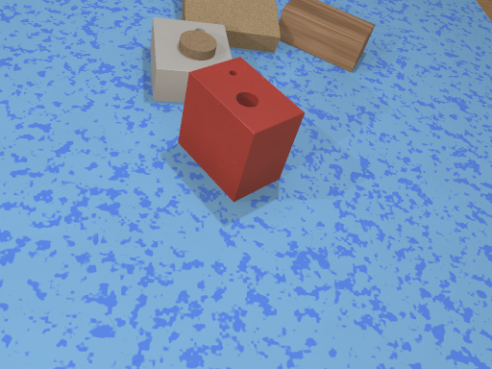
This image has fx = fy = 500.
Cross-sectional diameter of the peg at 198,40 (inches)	1.3
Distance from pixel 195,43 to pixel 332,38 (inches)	6.6
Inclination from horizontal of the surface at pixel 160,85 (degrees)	90
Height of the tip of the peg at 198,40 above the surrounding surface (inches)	0.4
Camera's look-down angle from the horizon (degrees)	46
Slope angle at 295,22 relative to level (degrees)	90
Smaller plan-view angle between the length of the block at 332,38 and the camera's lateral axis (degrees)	25
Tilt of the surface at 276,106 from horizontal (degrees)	0
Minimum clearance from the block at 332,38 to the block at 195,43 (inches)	3.2
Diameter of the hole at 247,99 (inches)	0.7
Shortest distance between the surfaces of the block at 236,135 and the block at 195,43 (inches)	1.1
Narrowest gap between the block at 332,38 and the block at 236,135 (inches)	6.7
